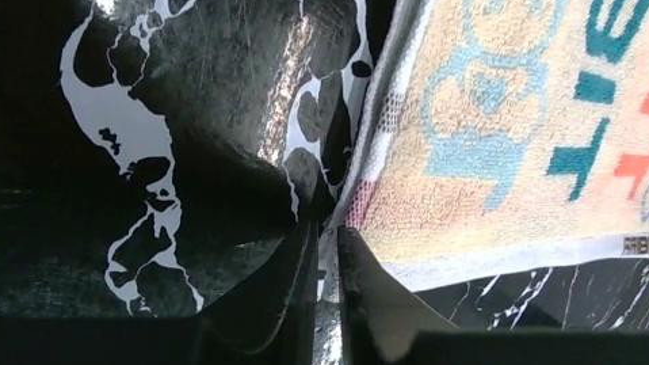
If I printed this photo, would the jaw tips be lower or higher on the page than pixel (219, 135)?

Lower

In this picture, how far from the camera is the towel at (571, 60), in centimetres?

17.9 centimeters

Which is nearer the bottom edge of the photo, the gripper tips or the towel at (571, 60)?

The gripper tips

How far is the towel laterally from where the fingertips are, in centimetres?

Right 8.2 centimeters

